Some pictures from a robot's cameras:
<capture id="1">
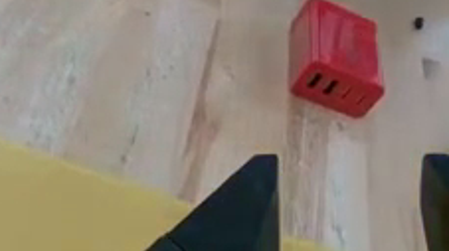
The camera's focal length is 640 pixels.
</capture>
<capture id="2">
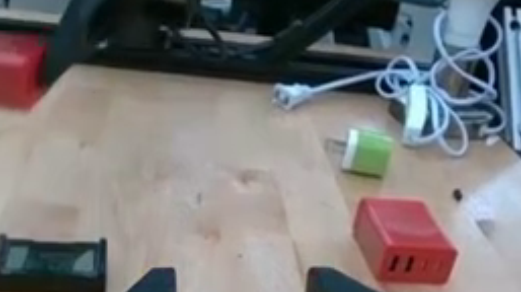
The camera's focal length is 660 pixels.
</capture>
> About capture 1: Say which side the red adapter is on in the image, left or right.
right
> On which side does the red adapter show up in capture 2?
right
